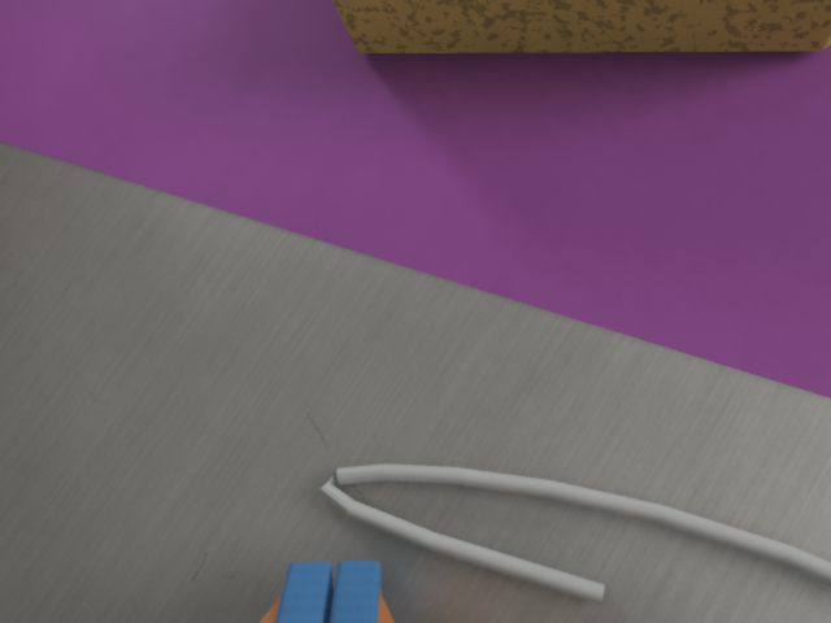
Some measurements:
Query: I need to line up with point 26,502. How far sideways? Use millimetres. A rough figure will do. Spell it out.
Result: left by eighty millimetres
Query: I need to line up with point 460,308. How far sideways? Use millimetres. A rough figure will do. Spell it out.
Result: right by twenty-six millimetres
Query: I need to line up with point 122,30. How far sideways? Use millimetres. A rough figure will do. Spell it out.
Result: left by seventy-four millimetres
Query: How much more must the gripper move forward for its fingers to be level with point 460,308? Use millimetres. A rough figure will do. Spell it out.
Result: thirty-six millimetres
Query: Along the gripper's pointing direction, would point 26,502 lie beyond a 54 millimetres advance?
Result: no
